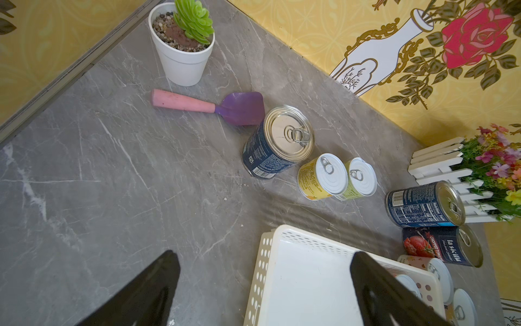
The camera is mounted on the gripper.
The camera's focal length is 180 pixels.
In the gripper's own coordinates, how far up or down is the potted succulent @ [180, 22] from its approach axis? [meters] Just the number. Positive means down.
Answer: -0.132
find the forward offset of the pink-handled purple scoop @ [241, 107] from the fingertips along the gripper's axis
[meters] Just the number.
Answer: 0.305
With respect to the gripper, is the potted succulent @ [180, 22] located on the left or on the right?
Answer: left
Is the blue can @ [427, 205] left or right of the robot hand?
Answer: right
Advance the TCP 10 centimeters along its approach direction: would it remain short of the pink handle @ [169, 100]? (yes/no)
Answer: Yes.
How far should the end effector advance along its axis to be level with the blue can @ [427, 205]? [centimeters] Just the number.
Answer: 22.9
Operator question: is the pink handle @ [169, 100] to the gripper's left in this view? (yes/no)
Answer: Yes.
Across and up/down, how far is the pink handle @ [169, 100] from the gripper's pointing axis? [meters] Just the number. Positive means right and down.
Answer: [-0.149, -0.034]
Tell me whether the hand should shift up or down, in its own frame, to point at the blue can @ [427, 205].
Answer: down
